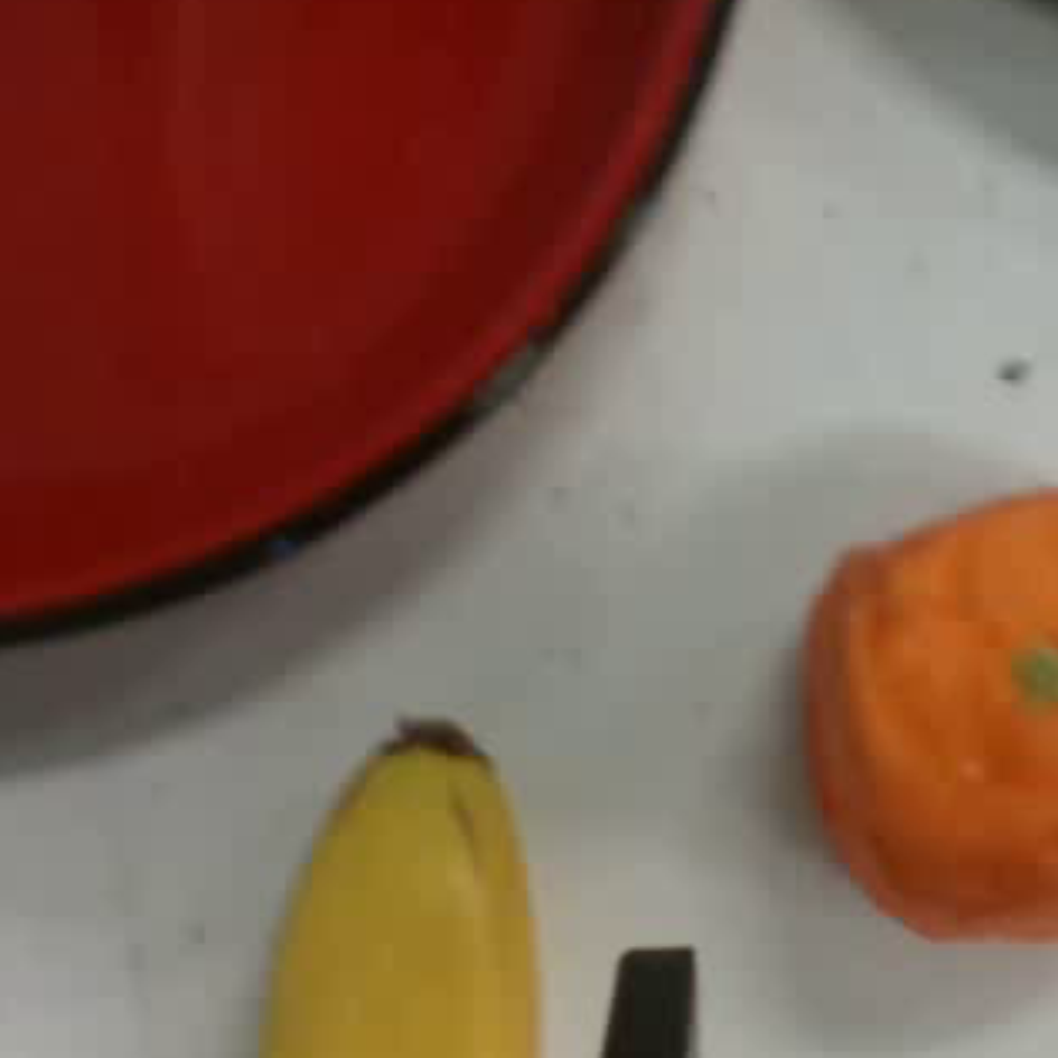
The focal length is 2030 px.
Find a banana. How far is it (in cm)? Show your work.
Pixel: (404, 1032)
Opposite edges: (284, 941), (536, 979)
Size in pixels = sqrt((536 - 284)^2 + (979 - 941)^2) = 255 px
True size ≈ 3.4 cm
Distance from the camera = focal length * true size / size in pixels = 2030 * 3.4 / 255 = 27.1 cm
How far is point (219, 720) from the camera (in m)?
0.302
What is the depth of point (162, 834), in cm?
30.0
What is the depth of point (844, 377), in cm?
30.5
